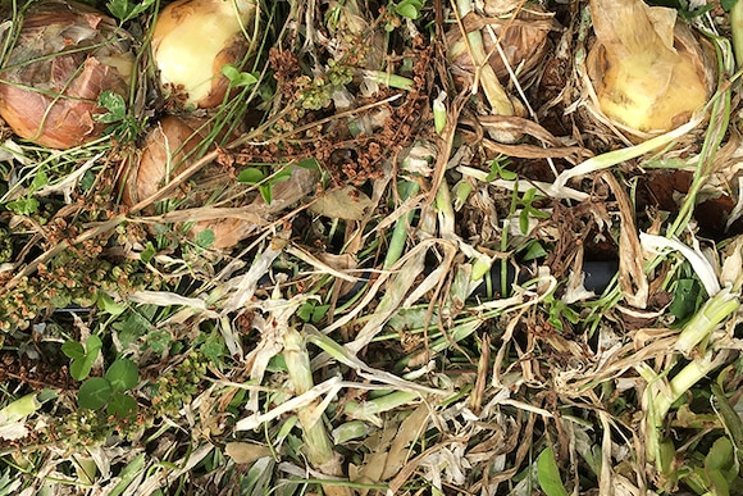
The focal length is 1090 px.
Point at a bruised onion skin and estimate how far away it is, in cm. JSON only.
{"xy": [62, 73], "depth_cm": 60.3}
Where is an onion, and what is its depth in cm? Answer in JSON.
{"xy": [624, 24], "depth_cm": 58.0}
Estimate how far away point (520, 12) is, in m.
0.607
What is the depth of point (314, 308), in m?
0.639
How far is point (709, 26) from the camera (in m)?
0.616
